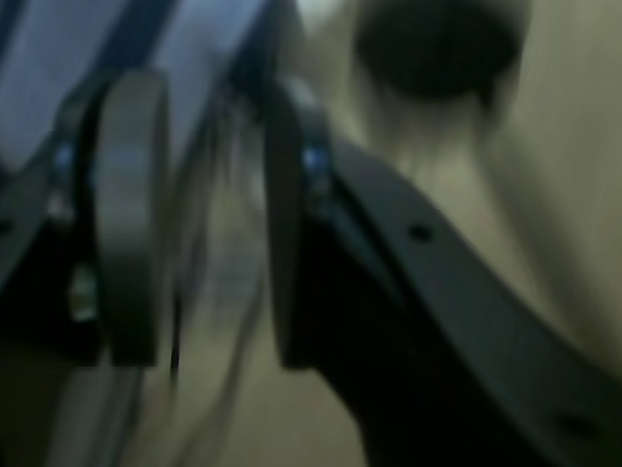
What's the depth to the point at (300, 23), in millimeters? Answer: 168 millimeters
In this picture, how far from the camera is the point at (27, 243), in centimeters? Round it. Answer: 8 centimeters
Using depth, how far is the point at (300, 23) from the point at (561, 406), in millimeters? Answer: 128 millimeters
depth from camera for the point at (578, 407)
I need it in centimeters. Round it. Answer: 6 centimeters
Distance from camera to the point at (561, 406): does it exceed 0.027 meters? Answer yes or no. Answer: yes
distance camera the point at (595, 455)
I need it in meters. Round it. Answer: 0.06 meters
